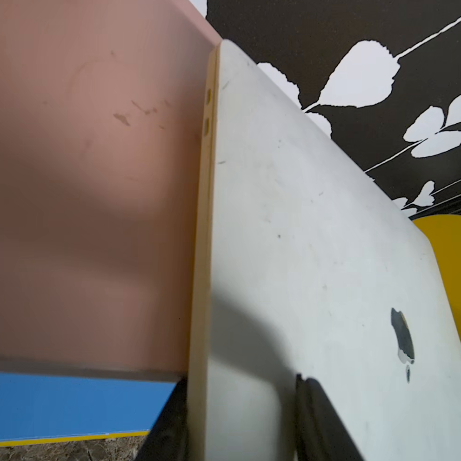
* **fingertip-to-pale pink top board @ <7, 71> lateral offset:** Left by 6.8 centimetres
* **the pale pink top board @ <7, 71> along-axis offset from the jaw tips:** 3.4 centimetres
